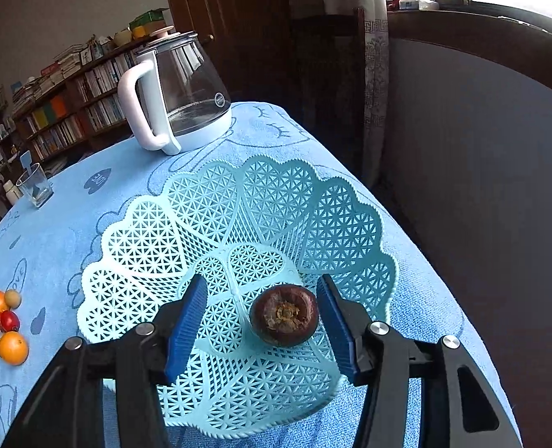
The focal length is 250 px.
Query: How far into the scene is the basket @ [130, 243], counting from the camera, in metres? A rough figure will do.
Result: 0.19 metres
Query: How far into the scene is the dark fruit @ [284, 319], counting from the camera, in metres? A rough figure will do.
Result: 0.14 metres
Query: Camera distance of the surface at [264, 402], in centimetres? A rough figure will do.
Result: 11 centimetres
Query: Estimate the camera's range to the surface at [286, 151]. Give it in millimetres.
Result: 320 millimetres
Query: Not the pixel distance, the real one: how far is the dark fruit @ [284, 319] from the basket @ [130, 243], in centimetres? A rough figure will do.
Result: 14 centimetres
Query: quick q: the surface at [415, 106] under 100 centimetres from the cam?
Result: yes
